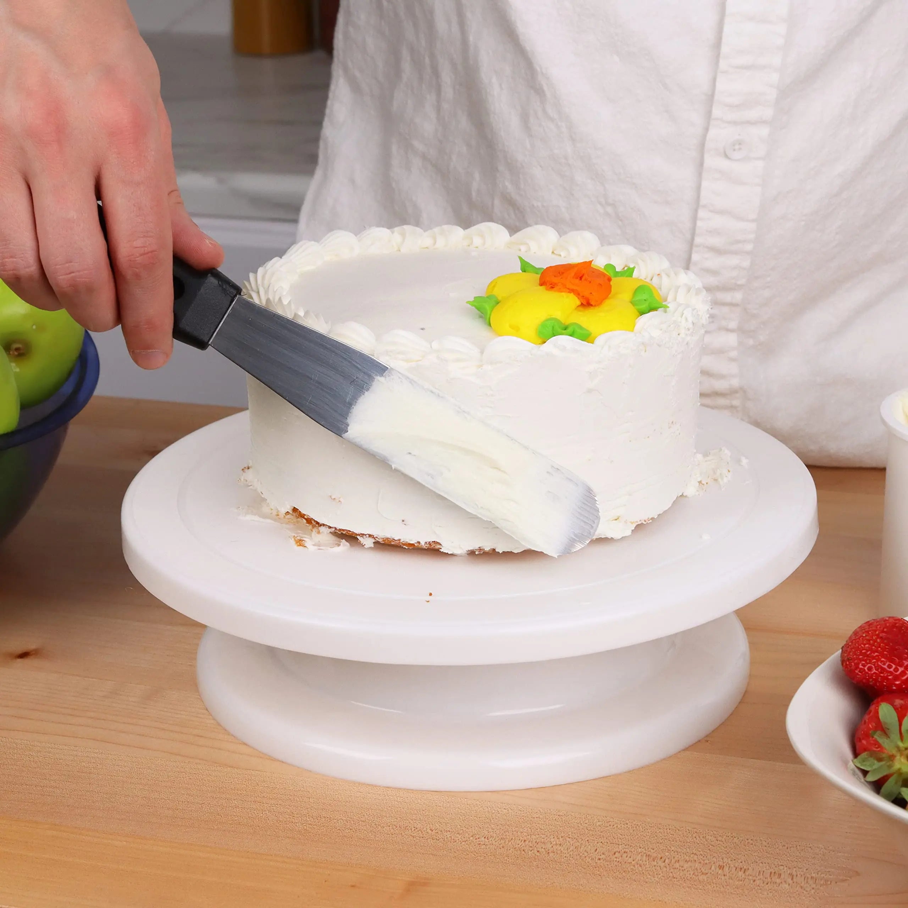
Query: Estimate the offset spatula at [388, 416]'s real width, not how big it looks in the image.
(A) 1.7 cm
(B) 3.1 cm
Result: B
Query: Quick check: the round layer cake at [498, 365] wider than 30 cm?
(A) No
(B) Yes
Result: A
